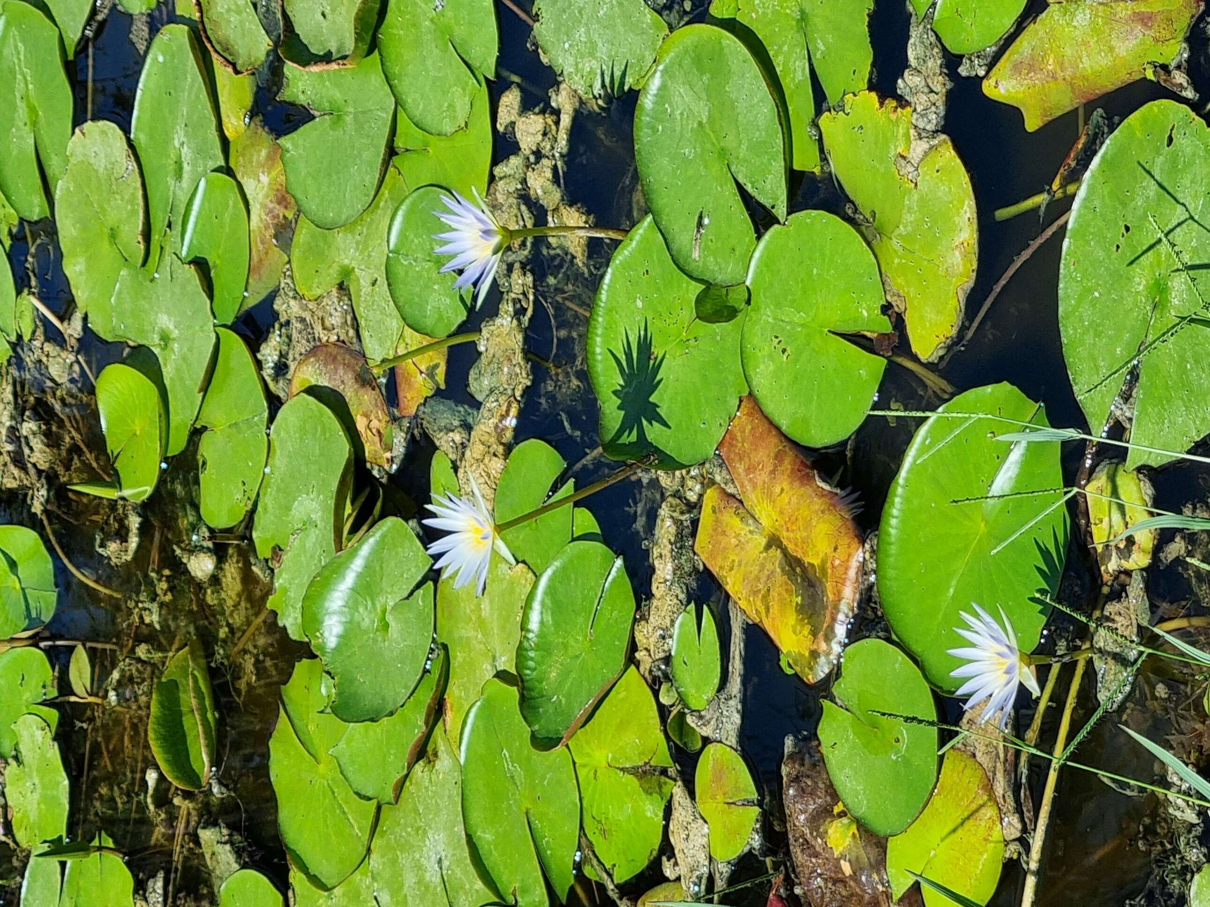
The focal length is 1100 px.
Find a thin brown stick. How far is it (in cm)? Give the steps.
Position in the image: (1004, 283)
Edges: (938, 367), (1066, 211)
Size in the image = sqrt((1066 - 938)^2 + (367 - 211)^2) = 202 px
True size: about 15.5 cm
Depth = focal length * true size / size in the image = 1100 * 15.5 / 202 = 84.4 cm
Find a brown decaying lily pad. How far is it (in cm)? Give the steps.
Position in the image: (782, 544)
Edges: (743, 399), (825, 672)
Size in the image = sqrt((825 - 743)^2 + (672 - 399)^2) = 285 px
True size: about 23.6 cm
Depth = focal length * true size / size in the image = 1100 * 23.6 / 285 = 91.1 cm
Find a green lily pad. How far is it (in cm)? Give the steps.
Position in the image: (971, 530)
Edges: (934, 682), (1007, 385)
Size in the image = sqrt((1007 - 934)^2 + (682 - 385)^2) = 306 px
True size: about 23.0 cm
Depth = focal length * true size / size in the image = 1100 * 23.0 / 306 = 82.7 cm
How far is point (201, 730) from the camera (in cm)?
127.1
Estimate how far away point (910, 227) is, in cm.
85.3
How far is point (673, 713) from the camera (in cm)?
97.5
